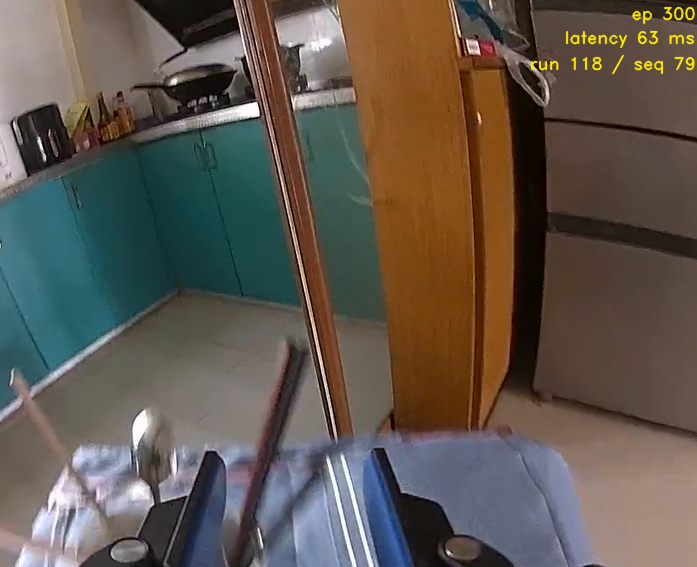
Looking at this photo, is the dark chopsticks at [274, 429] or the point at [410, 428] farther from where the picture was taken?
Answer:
The point at [410, 428]
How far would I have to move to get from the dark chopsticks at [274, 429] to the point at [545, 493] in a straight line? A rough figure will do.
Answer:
Approx. 27 cm
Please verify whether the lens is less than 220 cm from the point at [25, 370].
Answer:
Yes
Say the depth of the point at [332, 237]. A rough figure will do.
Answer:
Approx. 147 cm
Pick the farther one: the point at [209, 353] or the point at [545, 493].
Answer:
The point at [209, 353]
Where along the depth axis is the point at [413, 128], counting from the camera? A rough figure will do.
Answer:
Approx. 74 cm
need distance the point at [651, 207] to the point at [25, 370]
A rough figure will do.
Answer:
Approx. 201 cm
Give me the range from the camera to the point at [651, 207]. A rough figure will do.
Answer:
Approx. 79 cm
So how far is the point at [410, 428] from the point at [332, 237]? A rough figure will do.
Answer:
Approx. 68 cm
